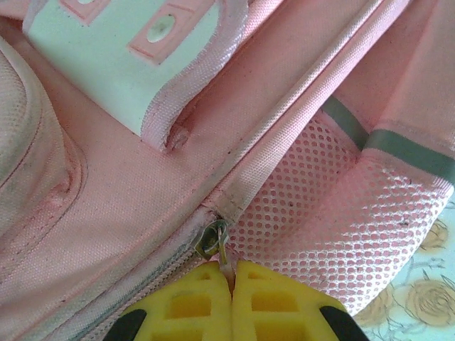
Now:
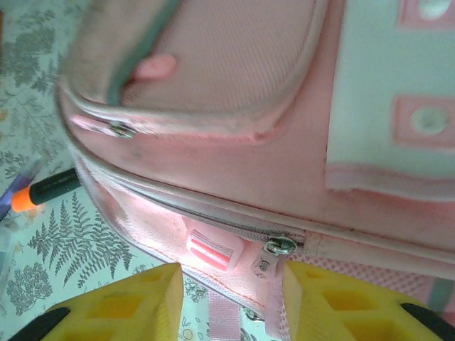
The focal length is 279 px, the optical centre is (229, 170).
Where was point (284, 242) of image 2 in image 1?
moved
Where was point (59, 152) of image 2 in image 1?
out of view
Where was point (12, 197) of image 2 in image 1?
out of view
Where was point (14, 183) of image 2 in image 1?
out of view
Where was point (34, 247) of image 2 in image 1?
out of view
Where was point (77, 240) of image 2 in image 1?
out of view
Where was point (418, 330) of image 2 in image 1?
on the gripper
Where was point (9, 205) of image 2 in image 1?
out of view
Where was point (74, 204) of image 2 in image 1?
out of view
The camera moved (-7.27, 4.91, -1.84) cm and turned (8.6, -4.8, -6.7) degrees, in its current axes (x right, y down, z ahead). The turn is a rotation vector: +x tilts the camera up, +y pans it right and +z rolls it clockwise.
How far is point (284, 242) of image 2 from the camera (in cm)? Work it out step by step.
Match in image 1: it moved, so can't triangulate
Depth ≈ 12.9 cm
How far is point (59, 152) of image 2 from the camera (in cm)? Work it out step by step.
Match in image 1: out of view, so can't triangulate
Depth ≈ 34.8 cm
